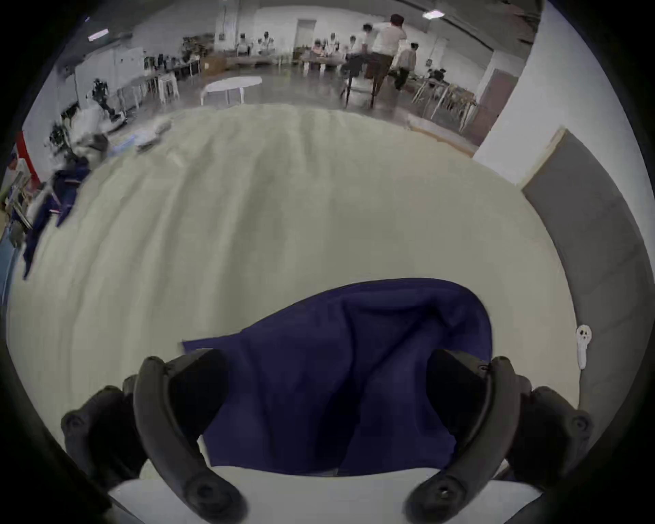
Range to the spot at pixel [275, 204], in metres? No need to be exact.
approximately 0.20 m

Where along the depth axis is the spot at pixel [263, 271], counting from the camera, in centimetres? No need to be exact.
approximately 16 cm

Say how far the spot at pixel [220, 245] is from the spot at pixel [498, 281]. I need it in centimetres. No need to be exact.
approximately 35 cm

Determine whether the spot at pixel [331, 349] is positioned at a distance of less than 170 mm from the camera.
yes

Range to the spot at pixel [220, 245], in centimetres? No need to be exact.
approximately 17 cm

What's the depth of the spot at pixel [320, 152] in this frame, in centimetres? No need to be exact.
approximately 27 cm

